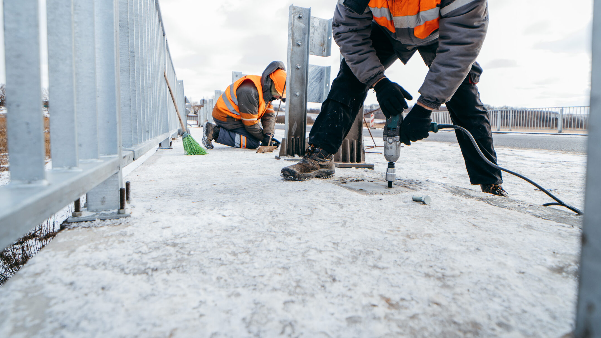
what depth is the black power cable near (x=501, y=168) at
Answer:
Around 131.3 cm
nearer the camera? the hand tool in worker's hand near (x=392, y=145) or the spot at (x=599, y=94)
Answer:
The spot at (x=599, y=94)
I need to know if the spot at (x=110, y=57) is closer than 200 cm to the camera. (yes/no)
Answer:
Yes
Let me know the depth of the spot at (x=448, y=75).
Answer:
Around 121.1 cm
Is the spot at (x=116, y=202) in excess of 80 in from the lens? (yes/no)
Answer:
No
